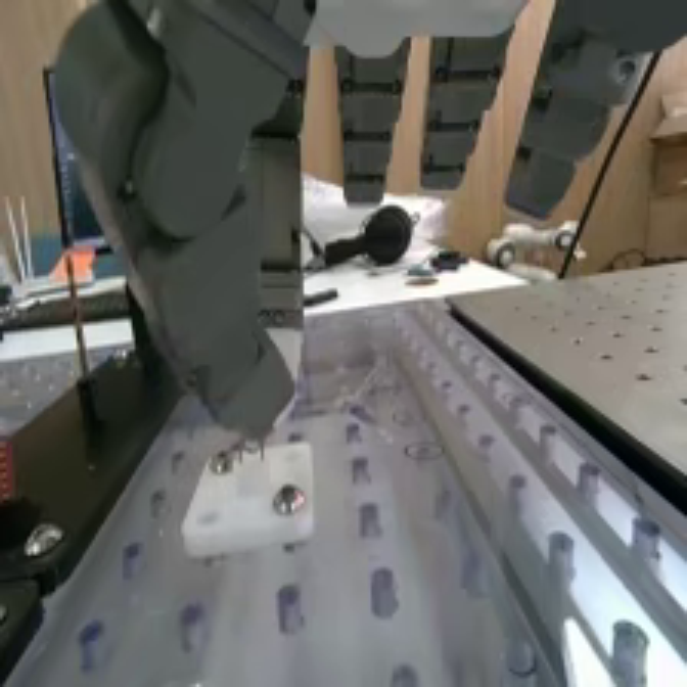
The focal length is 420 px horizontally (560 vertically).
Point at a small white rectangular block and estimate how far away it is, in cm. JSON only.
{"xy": [246, 522], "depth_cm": 12.7}
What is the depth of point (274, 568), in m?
0.12
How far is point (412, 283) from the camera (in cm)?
77.0
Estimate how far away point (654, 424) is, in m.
0.16
